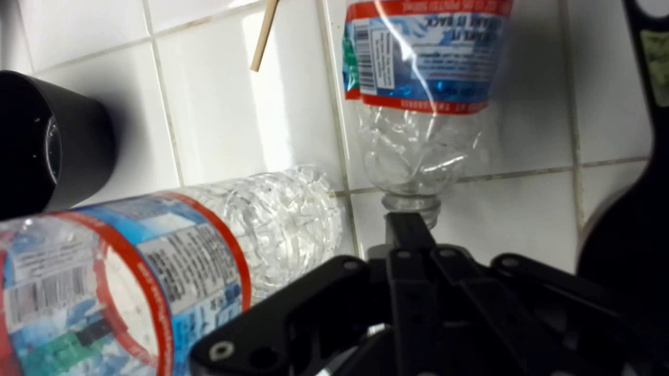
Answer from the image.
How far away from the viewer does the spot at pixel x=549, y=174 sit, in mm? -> 182 mm
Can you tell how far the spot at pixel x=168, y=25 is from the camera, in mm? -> 240 mm
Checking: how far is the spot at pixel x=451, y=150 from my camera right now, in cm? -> 15.4 cm
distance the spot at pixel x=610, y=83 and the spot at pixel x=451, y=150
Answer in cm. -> 8.2 cm
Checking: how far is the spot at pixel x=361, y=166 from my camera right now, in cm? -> 21.2 cm
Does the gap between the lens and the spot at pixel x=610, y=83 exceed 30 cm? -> No
